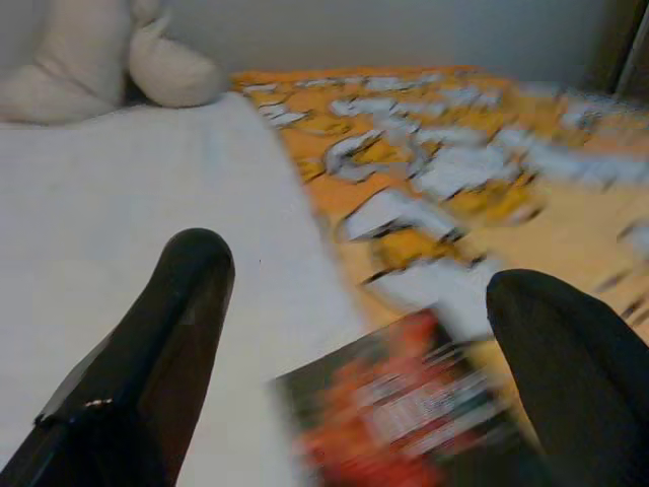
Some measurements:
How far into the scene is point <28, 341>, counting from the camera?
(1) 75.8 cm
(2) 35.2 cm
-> (2)
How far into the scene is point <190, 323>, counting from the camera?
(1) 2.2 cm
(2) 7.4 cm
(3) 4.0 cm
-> (2)
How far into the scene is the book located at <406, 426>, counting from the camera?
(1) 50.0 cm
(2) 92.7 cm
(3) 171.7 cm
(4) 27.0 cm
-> (4)
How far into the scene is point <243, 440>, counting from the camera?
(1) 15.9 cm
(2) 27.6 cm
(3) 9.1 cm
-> (2)
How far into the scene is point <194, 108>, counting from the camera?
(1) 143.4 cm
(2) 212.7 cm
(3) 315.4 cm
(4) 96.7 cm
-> (4)
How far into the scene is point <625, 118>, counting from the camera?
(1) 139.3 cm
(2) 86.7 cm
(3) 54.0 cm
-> (2)
